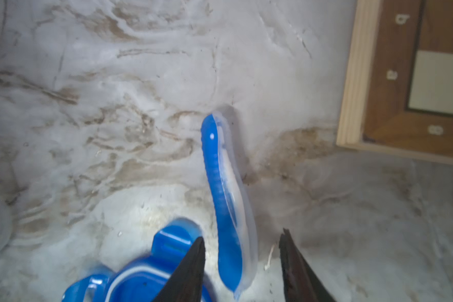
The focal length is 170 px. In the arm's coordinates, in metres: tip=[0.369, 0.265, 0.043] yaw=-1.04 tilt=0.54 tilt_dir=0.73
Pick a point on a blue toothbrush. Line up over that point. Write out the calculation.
Blue toothbrush: pixel (226, 197)
Going straight down, the gripper lands at: (244, 241)
Error right in the image: about -0.011 m
Error up in the image: about 0.023 m
Image right, in the arm's axes = (cos(yaw), sin(yaw)) = (cos(-1.04), sin(-1.04)) = (0.506, -0.862)
Image up, in the arm's axes = (-sin(yaw), cos(yaw)) = (0.862, 0.506)
Move = error right * image right + error up * image up = -0.011 * (0.506, -0.862) + 0.023 * (0.862, 0.506) = (0.014, 0.021) m
New position = tip + move = (0.369, 0.265) + (0.014, 0.021) = (0.383, 0.286) m
Length of the move = sqrt(0.014^2 + 0.021^2) = 0.025 m
Lined up to begin with (within 0.02 m)? 0.025 >= 0.02, so no
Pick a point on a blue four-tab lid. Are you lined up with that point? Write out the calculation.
Blue four-tab lid: pixel (149, 276)
Going straight down, the gripper lands at: (244, 241)
Error right in the image: about -0.067 m
Error up in the image: about -0.030 m
Image right, in the arm's axes = (cos(yaw), sin(yaw)) = (cos(-1.04), sin(-1.04)) = (0.506, -0.862)
Image up, in the arm's axes = (-sin(yaw), cos(yaw)) = (0.862, 0.506)
Move = error right * image right + error up * image up = -0.067 * (0.506, -0.862) + (-0.030) * (0.862, 0.506) = (-0.060, 0.043) m
New position = tip + move = (0.369, 0.265) + (-0.060, 0.043) = (0.309, 0.308) m
Length of the move = sqrt((-0.060)^2 + 0.043^2) = 0.074 m
Lined up (within 0.02 m)? 0.074 >= 0.02, so no
